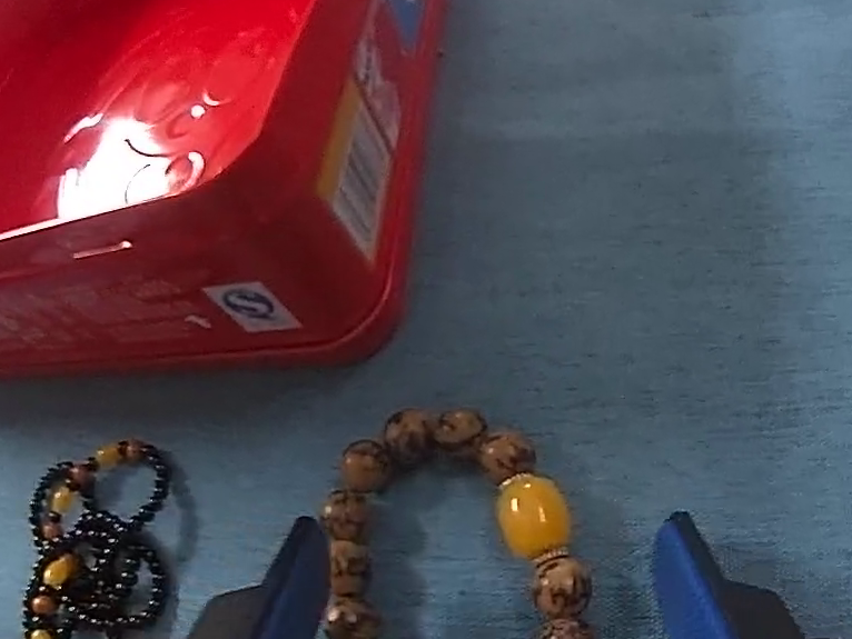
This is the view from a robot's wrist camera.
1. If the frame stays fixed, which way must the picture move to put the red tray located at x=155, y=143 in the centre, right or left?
right
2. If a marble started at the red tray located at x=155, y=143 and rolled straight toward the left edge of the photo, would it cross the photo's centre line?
no
